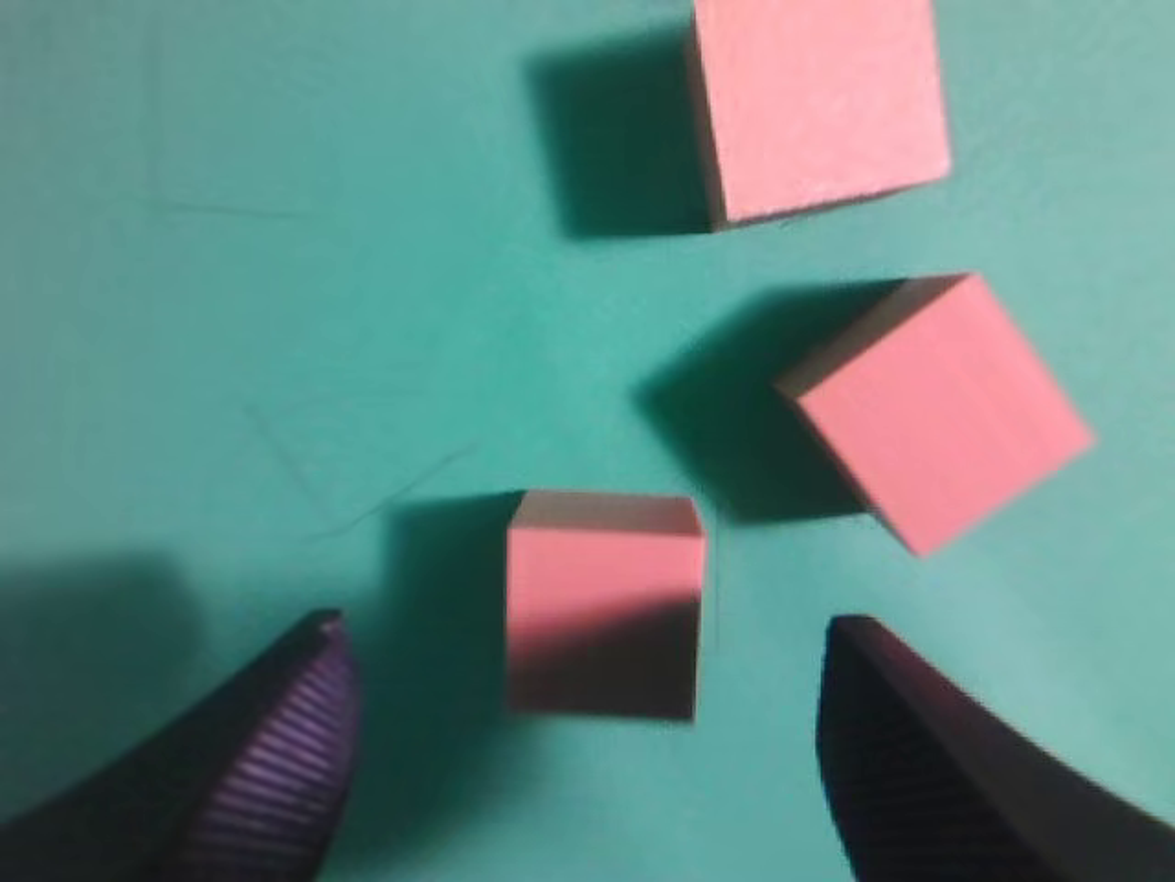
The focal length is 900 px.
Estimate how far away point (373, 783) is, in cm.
9.8
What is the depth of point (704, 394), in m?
0.156
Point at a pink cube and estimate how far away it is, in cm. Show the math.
Position in the image: (937, 405)
Edges: (846, 473), (1027, 343)
Size in pixels = √((1027 - 846)² + (473 - 343)²) = 223 px
True size ≈ 3.0 cm
Depth = focal length · true size / size in pixels = 900 · 3.0 / 223 = 12.1 cm
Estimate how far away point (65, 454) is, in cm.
16.5
